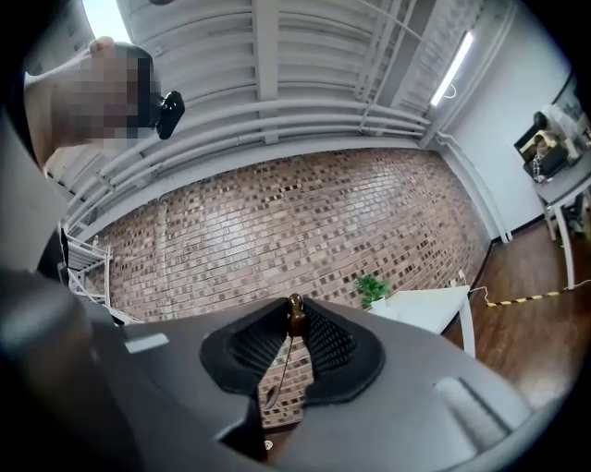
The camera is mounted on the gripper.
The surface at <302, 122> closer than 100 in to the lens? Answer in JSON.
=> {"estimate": true}
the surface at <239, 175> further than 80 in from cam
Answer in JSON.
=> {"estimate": false}
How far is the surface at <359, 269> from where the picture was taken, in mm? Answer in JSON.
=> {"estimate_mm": 1016}
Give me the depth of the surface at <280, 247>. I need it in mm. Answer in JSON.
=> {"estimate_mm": 1034}
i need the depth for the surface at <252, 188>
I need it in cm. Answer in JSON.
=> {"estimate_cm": 119.3}
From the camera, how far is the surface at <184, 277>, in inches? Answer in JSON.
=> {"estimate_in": 35.2}
